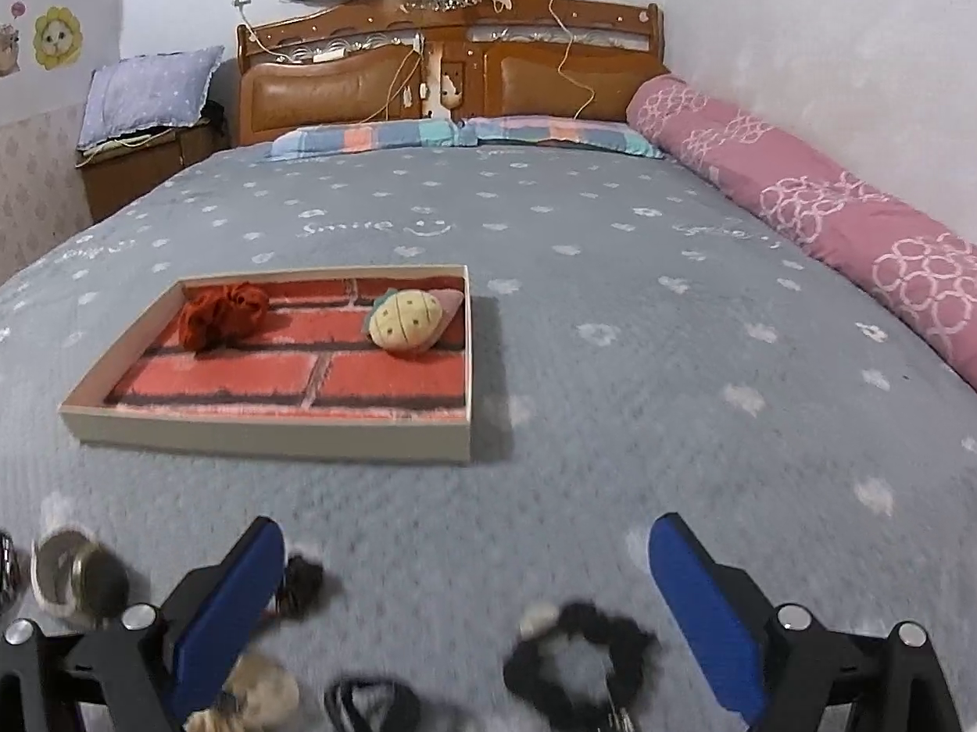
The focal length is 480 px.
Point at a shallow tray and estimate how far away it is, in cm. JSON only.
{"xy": [276, 437], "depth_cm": 28.9}
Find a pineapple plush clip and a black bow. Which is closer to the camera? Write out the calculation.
Pineapple plush clip: pixel (407, 323), depth ≈ 37.9 cm
Black bow: pixel (377, 719), depth ≈ 16.8 cm
Compare the depths: 16.8 < 37.9
Answer: black bow
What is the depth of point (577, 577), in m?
0.229
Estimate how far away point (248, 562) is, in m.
0.090
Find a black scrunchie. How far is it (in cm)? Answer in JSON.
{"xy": [581, 664], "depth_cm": 18.8}
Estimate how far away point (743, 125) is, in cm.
104.5
